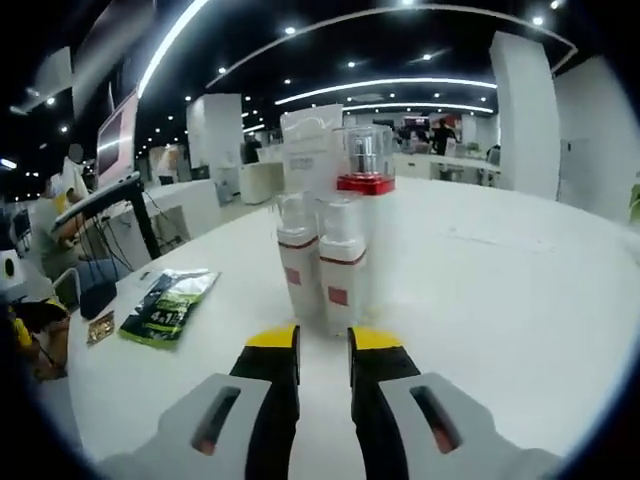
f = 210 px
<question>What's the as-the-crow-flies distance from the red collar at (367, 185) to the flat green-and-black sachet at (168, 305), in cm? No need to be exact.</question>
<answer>27 cm</answer>
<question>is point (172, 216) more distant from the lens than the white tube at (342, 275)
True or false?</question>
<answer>true</answer>
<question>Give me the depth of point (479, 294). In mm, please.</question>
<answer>188 mm</answer>
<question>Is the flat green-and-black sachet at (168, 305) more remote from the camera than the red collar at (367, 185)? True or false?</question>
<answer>true</answer>
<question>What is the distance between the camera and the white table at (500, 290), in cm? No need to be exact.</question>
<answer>18 cm</answer>
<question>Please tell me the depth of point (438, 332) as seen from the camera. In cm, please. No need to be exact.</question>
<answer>16 cm</answer>
